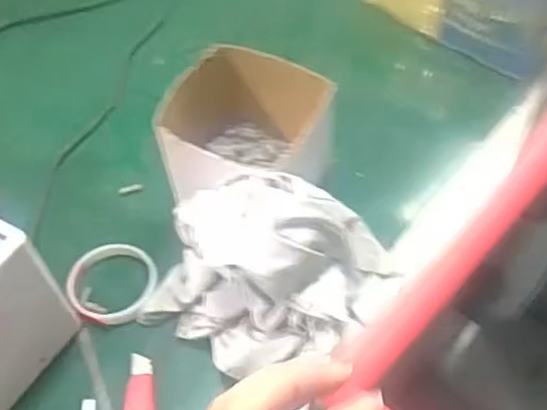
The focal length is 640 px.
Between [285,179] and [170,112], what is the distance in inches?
5.66

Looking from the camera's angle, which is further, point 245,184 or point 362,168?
point 362,168

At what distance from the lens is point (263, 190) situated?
555 mm

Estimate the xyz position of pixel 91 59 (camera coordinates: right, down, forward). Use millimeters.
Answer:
(-230, -183, 891)

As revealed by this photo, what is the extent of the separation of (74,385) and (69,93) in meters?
0.42

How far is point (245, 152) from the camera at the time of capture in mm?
715

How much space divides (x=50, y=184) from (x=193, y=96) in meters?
0.19

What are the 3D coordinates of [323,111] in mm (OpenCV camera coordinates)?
(51, -87, 631)

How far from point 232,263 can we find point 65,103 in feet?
1.36

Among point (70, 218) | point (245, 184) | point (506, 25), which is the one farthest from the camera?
point (506, 25)

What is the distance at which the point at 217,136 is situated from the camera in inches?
29.04

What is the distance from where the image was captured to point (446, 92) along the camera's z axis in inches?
34.34

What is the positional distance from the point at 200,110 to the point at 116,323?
227mm

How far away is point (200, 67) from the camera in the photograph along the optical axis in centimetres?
65.4

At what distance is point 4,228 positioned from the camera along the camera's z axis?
527 millimetres

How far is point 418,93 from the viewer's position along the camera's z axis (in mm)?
881

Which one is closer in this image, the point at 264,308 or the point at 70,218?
the point at 264,308

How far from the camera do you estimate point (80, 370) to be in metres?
0.59

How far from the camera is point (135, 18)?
92.0 centimetres

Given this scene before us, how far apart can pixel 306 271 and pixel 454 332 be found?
161mm

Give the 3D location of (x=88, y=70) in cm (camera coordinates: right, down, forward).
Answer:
(-23.2, -16.7, 88.3)

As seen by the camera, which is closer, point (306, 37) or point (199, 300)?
point (199, 300)

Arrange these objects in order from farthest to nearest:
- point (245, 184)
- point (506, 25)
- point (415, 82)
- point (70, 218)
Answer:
point (415, 82) > point (506, 25) > point (70, 218) > point (245, 184)
